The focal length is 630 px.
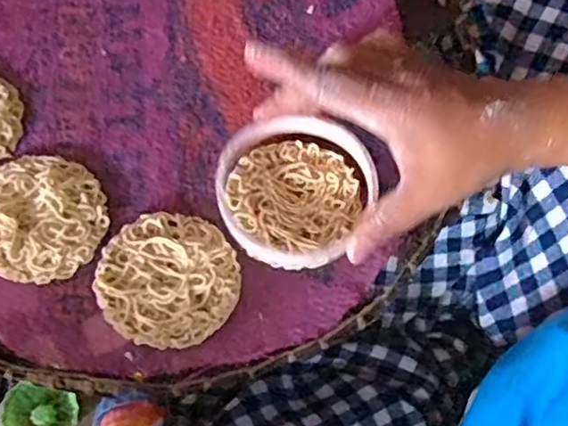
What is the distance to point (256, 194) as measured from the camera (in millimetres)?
366

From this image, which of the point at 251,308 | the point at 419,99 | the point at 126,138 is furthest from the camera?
the point at 126,138

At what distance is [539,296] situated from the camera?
16.61 inches

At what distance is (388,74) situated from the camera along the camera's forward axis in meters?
0.32

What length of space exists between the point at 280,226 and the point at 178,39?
0.471 feet

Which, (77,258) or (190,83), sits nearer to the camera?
(77,258)

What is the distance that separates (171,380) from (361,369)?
0.16 m

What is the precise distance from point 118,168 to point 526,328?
0.29 meters

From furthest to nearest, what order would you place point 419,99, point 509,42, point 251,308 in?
1. point 509,42
2. point 251,308
3. point 419,99

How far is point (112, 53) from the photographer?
0.41 meters

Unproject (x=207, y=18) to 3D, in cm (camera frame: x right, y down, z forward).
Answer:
(-4.9, -12.3, 41.5)

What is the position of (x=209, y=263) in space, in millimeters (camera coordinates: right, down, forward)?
(-41, 28, 345)

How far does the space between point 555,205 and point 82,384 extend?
31.3cm

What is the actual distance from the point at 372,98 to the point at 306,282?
0.351 ft

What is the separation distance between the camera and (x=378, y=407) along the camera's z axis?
1.336 ft

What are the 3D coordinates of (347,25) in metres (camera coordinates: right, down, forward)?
(0.040, -0.117, 0.409)

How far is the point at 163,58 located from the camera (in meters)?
0.41

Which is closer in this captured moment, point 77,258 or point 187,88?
point 77,258

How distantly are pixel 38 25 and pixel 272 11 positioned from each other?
0.15 meters

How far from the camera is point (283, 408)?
1.330ft

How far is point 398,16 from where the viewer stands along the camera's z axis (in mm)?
407

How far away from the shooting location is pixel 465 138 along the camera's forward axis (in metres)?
0.31

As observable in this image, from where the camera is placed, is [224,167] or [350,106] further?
[224,167]
